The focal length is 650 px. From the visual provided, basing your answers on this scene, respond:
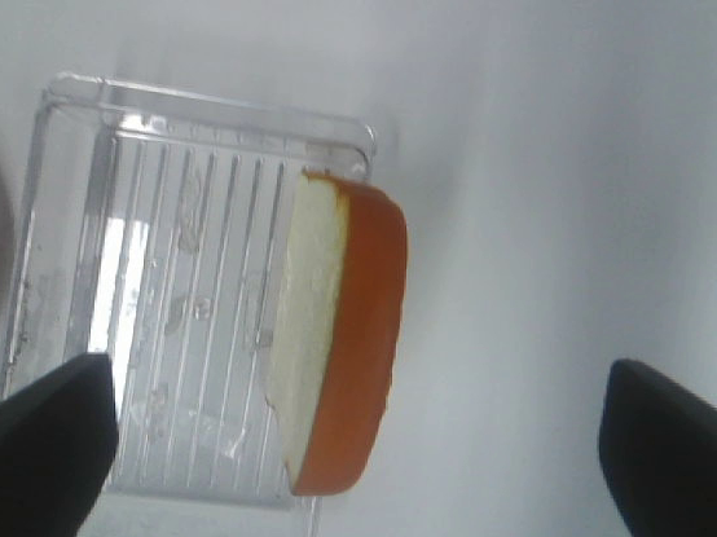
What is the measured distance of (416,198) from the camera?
314 mm

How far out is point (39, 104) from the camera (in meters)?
0.296

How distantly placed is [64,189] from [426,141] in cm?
17.1

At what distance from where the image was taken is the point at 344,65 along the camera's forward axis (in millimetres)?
305

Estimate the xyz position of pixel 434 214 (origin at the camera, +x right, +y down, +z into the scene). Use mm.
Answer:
(37, -27, 315)

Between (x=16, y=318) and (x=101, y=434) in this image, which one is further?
(x=16, y=318)

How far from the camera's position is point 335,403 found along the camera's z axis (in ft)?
0.592

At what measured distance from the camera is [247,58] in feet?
0.990

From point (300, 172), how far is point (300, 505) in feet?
0.530

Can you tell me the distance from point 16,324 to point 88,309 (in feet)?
0.108

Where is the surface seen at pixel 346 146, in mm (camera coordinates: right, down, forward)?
(-6, -59, 308)

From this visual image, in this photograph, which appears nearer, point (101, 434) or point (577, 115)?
point (101, 434)

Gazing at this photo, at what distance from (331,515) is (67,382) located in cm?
24.8

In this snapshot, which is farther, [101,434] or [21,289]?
[21,289]

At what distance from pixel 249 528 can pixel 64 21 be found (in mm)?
253

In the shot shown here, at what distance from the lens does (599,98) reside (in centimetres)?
31.7

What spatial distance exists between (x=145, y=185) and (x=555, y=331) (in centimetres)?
21.2

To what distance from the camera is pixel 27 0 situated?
0.292 m

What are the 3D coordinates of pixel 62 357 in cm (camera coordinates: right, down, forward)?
(-13.7, 4.1, 30.7)

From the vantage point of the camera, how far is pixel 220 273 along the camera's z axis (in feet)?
1.015

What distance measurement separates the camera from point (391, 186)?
0.313 m
